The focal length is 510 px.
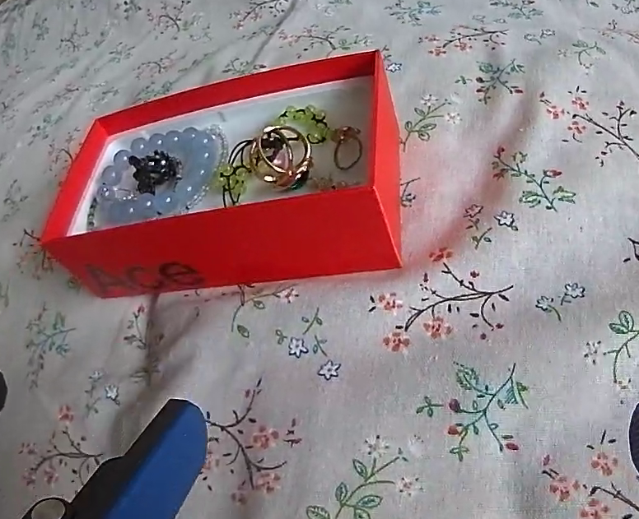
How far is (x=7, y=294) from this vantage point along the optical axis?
1.005 ft

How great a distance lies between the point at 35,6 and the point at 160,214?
1.810ft

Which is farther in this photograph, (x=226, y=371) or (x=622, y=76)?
(x=622, y=76)

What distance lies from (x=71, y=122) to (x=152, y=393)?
0.277 m

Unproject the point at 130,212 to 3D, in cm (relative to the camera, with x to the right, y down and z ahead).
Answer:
(-9.6, -2.3, 24.2)

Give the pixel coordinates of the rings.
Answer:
[277, 160]

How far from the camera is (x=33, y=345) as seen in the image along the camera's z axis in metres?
0.279

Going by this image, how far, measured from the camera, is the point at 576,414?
0.570 feet

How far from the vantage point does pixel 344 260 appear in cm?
22.6

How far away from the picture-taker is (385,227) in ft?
0.669

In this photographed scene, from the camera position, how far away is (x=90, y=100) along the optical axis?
40.6 centimetres

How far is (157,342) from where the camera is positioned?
9.77 inches

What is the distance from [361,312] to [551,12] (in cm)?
28.4

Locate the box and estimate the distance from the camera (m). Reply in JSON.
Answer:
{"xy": [252, 245], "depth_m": 0.221}

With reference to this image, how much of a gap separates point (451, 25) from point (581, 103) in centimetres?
12.2

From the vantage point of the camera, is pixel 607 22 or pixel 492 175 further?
pixel 607 22

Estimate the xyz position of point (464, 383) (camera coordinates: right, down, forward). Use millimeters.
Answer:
(56, 50, 192)

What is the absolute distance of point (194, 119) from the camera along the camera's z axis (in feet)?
0.892

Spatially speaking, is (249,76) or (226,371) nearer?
(226,371)
